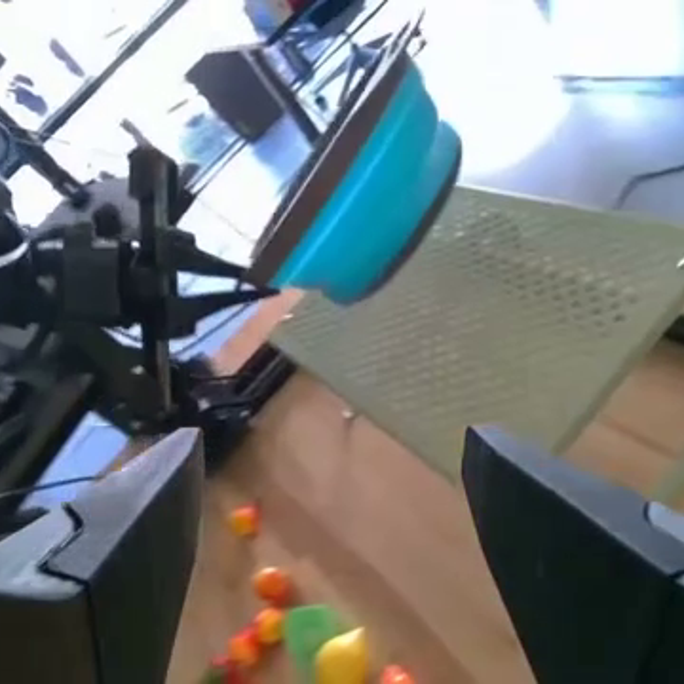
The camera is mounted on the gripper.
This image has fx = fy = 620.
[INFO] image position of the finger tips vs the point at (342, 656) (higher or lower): Higher.
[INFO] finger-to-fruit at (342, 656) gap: 450 mm.
